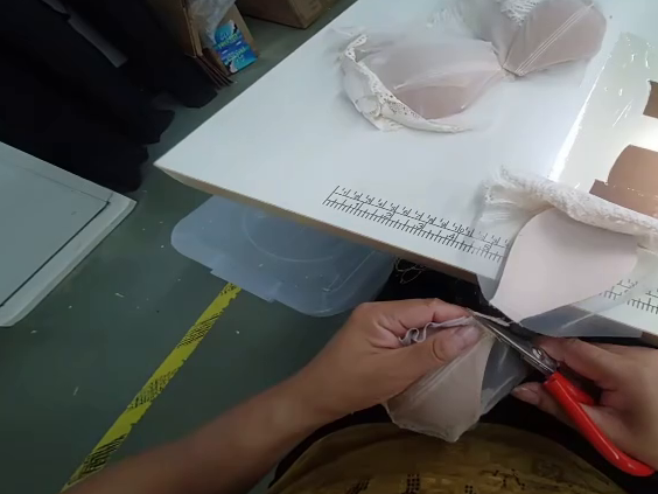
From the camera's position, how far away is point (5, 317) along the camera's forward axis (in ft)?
4.282

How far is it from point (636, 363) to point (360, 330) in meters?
0.158

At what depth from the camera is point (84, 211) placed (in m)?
1.256

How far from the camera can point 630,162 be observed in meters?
0.233

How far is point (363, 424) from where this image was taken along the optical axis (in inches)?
13.44

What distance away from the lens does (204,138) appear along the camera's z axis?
331 mm

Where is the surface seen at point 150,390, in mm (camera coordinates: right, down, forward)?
(-402, 456, 1130)

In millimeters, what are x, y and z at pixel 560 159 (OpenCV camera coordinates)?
(181, -93, 250)

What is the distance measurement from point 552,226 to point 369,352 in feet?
0.510

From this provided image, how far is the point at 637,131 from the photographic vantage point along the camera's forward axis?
0.241 meters

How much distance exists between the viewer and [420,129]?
28.6cm

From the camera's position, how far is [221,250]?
83.0 cm

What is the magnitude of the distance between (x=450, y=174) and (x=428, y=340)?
0.525 ft

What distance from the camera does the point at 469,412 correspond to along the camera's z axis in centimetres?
21.6

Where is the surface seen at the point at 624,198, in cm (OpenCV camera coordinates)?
(21.8, -4.7, 22.3)

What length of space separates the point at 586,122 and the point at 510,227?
155 mm
